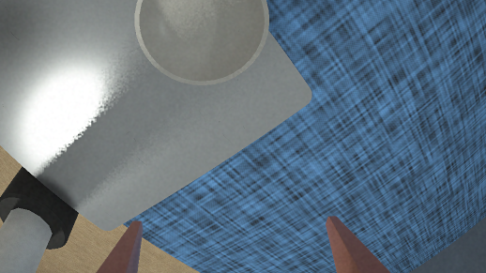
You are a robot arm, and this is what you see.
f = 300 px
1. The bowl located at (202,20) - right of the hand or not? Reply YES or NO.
NO.
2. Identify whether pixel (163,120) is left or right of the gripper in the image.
Pretty sure it's left.
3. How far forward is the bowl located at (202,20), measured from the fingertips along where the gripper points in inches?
Roughly 5.3 inches.
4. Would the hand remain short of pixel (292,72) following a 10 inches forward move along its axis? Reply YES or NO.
NO.
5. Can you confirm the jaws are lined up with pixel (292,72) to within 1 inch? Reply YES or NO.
NO.
